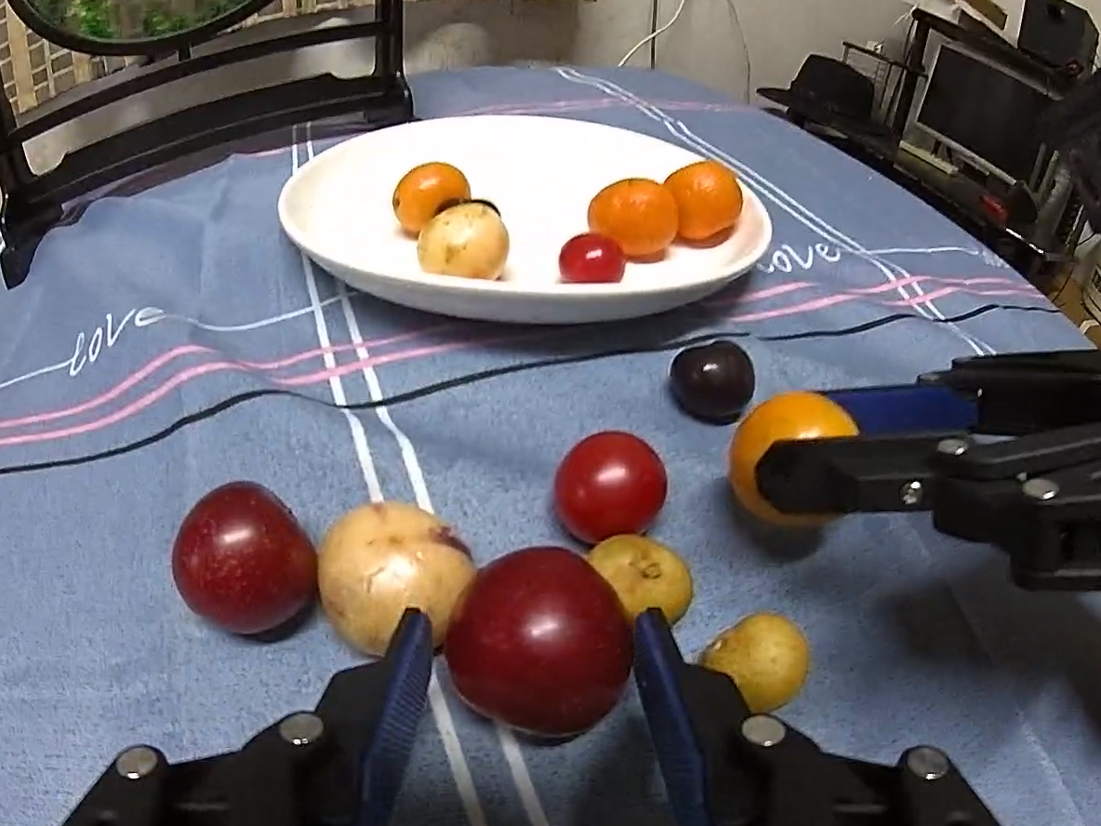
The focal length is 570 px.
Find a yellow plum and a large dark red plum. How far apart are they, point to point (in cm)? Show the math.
Yellow plum: at (393, 576), depth ≈ 12.6 cm
Large dark red plum: at (537, 641), depth ≈ 10.6 cm
Gap in the image plane ≈ 3.4 cm
Depth gap = 12.6 - 10.6 = 2.0 cm
Straight-line distance = sqrt(gap in the image plane^2 + depth gap^2) = sqrt(3.4^2 + 2.0^2) = 3.9 cm
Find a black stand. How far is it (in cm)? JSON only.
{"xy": [199, 130], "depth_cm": 34.2}
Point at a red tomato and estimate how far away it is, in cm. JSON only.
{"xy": [610, 487], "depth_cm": 15.0}
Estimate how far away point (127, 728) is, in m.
0.113
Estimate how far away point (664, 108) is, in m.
0.450
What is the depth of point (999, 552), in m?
0.163
